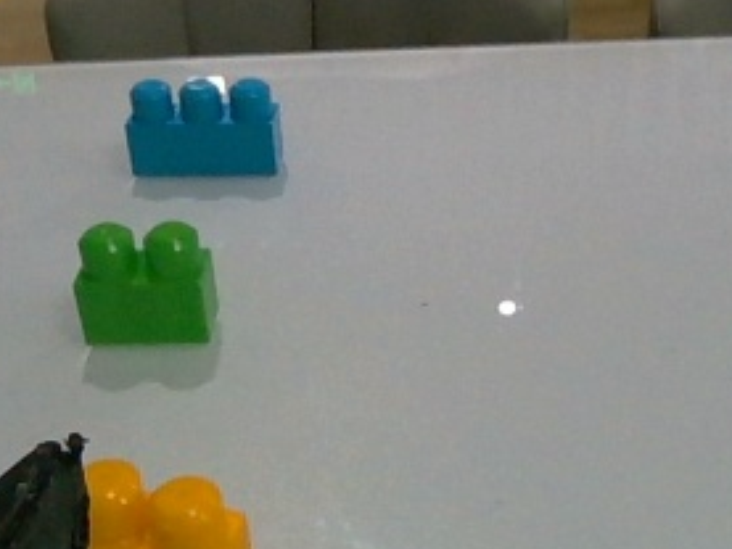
the depth at the spot at pixel (128, 418)?
Approximately 501 millimetres.

how far is the spot at pixel (151, 378) from the spot at pixel (434, 244) in real life
Roughly 187 millimetres.

ok so the spot at pixel (434, 244) and the spot at pixel (149, 370), which one is further away from the camera in this shot
The spot at pixel (434, 244), by depth.

camera to the spot at pixel (138, 405) distance pls
It's 508 millimetres away.

Can you tell how far the spot at pixel (730, 378) is from the camera?
The camera is 507 millimetres from the spot at pixel (730, 378).

Give the depth of the spot at pixel (151, 378) relative to the camera.
Approximately 525 millimetres.

Let me know the depth of the spot at pixel (659, 362).
The camera is 519 millimetres from the spot at pixel (659, 362).

